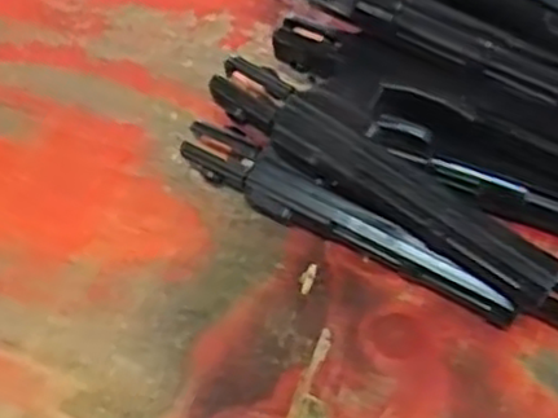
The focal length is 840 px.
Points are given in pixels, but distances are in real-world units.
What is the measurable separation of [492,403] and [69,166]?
266 millimetres

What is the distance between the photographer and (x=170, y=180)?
0.477 m

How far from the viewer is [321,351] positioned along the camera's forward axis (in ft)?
1.410

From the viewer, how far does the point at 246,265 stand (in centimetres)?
45.0

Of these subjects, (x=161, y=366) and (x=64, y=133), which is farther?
(x=64, y=133)

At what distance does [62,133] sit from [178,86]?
7.5cm

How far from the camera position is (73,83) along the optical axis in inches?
20.27

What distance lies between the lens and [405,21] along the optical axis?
0.435 meters

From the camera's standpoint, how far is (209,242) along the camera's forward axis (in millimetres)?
458

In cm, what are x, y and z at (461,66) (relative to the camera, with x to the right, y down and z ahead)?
(9.3, -7.3, 43.3)

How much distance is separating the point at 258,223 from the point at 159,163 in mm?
68

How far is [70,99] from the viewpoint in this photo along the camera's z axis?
1.667 ft

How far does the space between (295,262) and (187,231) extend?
2.45 inches

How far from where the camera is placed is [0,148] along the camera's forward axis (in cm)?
49.3

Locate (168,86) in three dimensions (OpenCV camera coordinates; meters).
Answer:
(-0.067, -0.074, 0.515)

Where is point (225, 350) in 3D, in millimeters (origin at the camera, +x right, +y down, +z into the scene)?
(-27, 73, 432)

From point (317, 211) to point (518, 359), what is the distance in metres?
0.128

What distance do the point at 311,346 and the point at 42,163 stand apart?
18.9 centimetres

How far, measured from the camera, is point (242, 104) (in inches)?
17.18
